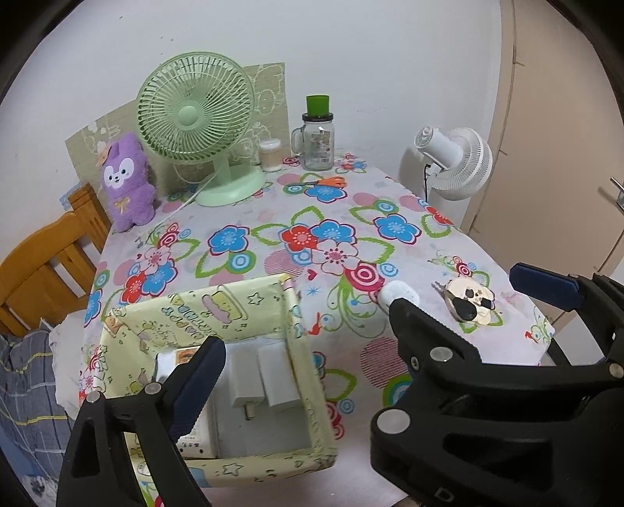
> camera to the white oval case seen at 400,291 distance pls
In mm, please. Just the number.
278
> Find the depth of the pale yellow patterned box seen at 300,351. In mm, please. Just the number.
156
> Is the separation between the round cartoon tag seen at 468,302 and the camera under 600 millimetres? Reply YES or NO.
YES.
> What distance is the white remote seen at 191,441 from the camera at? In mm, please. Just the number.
160
